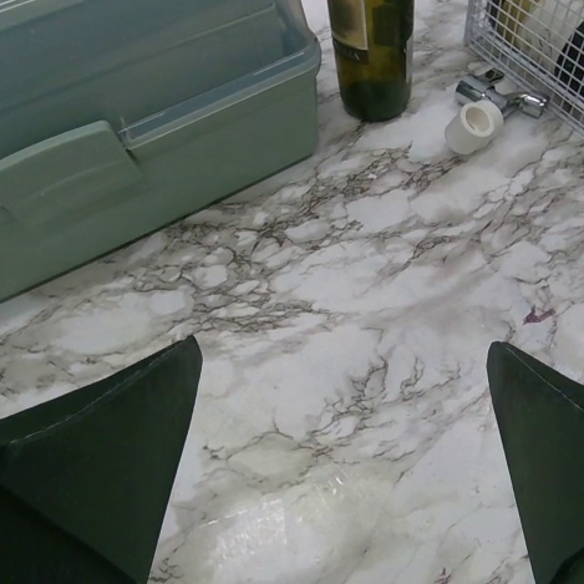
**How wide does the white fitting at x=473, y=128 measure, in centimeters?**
3.8 cm

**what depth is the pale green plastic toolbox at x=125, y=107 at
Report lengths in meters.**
0.340 m

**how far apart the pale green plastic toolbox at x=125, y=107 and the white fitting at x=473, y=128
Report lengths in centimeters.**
28.5 cm

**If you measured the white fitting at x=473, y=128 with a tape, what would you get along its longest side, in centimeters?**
5.4 cm

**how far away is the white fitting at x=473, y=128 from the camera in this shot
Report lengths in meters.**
0.439 m

